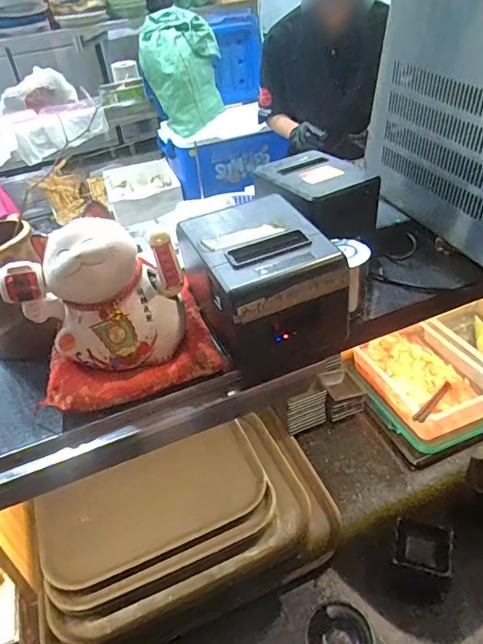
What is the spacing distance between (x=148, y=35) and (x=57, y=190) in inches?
32.59

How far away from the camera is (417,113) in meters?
0.66

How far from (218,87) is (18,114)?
1014 mm

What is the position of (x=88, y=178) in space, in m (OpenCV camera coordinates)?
(-0.799, -0.754, 2.480)

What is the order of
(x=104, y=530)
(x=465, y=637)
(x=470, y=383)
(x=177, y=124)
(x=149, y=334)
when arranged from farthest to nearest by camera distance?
(x=177, y=124), (x=470, y=383), (x=104, y=530), (x=465, y=637), (x=149, y=334)

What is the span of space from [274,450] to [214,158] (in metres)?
1.79

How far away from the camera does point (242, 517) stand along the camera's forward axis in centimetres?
73.1

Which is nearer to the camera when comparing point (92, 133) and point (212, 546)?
point (212, 546)

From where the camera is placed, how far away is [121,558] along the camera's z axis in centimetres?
70.3

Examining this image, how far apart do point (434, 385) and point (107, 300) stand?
0.65m

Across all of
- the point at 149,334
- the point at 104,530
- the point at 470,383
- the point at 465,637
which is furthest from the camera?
the point at 470,383

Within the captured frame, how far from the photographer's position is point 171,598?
656mm

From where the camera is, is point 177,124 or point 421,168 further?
point 177,124

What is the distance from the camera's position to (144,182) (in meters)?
2.60

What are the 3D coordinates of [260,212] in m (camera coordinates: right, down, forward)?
(0.023, -0.134, 0.581)

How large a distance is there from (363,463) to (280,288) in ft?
1.54

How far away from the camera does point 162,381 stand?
533 millimetres

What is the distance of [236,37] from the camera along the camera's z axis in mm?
2380

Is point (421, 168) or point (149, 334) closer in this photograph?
point (149, 334)

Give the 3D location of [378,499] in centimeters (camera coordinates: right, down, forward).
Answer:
(22.2, 28.7, 76.7)

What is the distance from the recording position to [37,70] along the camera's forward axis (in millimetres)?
2477

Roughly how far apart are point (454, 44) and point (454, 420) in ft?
1.98

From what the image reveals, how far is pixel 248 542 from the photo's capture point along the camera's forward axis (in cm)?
70.3
